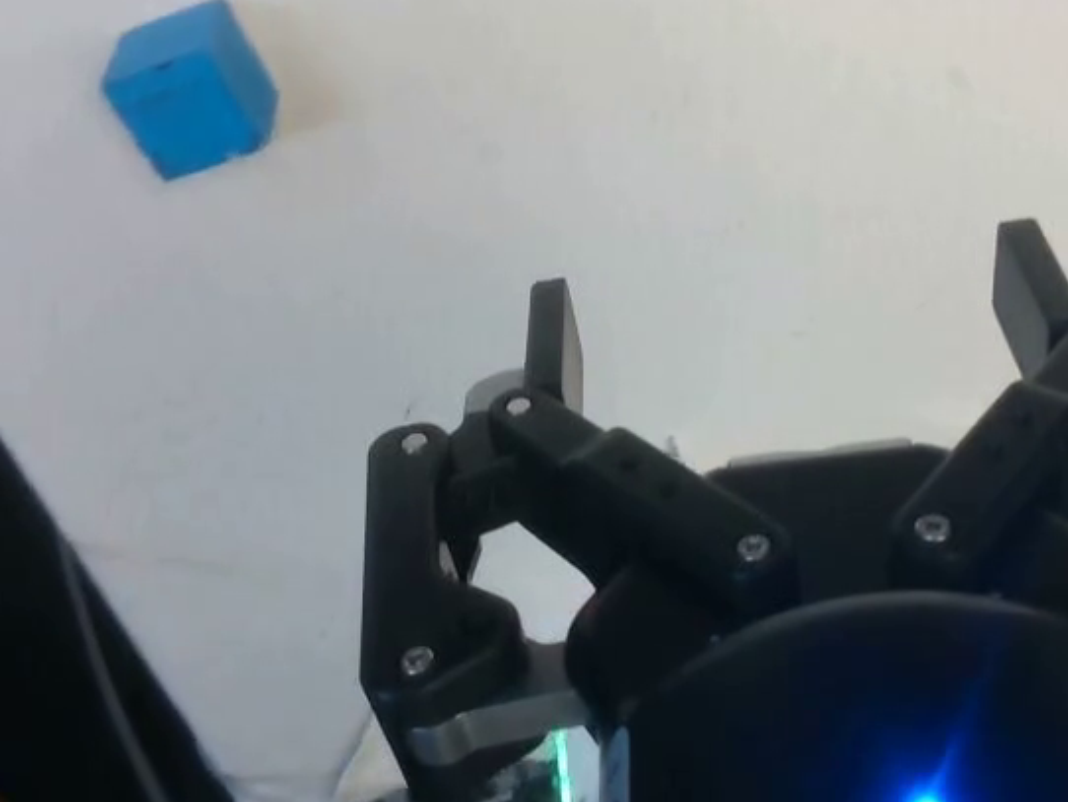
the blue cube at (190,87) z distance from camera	50cm.
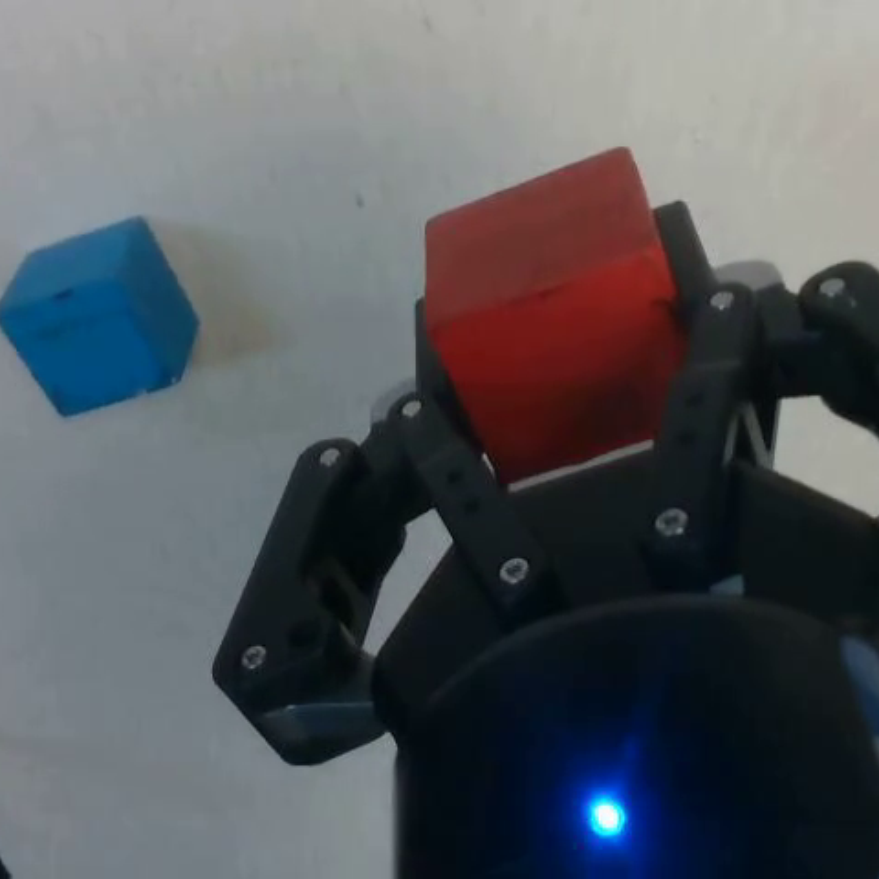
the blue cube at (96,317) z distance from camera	40cm.
